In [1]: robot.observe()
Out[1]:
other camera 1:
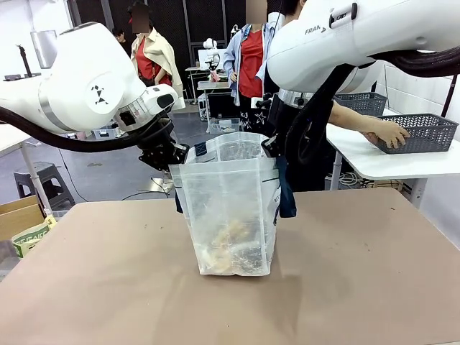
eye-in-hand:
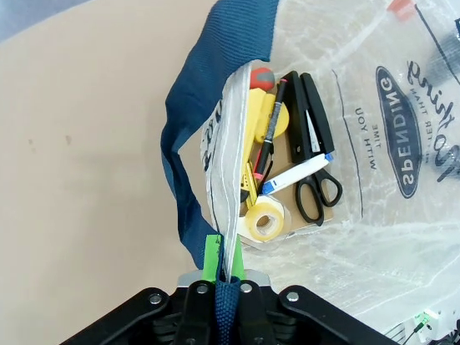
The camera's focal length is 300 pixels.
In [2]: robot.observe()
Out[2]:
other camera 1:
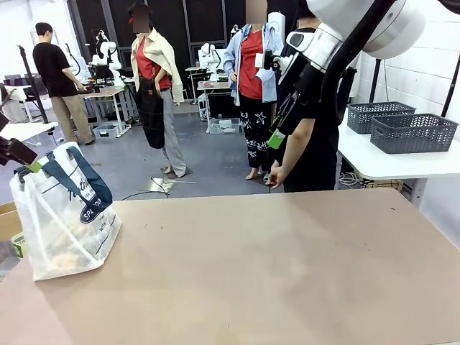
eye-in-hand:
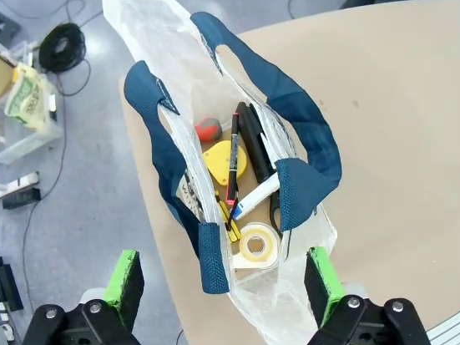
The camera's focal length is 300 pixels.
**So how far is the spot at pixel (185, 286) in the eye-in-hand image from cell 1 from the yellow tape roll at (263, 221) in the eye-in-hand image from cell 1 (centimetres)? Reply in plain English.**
roughly 16.8 cm

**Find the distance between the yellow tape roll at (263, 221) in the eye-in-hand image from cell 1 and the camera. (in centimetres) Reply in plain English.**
Depth: 27.9 cm.

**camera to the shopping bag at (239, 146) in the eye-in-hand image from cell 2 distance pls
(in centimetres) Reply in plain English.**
Close to 45.2 cm.

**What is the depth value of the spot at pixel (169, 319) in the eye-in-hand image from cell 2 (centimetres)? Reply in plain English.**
Roughly 120.3 cm from the viewpoint.

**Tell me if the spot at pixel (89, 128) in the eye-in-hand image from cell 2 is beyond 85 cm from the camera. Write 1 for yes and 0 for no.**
1

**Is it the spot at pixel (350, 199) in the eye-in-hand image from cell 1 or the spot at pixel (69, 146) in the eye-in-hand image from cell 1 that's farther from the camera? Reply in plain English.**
The spot at pixel (69, 146) in the eye-in-hand image from cell 1 is further away.

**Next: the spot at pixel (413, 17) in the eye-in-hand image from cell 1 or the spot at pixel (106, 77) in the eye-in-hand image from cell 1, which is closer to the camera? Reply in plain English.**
That's the spot at pixel (413, 17) in the eye-in-hand image from cell 1.

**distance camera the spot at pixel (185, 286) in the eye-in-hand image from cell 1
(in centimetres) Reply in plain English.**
Close to 11.8 cm.

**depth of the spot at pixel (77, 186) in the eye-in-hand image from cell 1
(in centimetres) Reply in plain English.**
About 36.5 cm.

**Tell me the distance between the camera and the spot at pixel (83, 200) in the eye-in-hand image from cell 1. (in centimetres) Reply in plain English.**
36.6 cm.

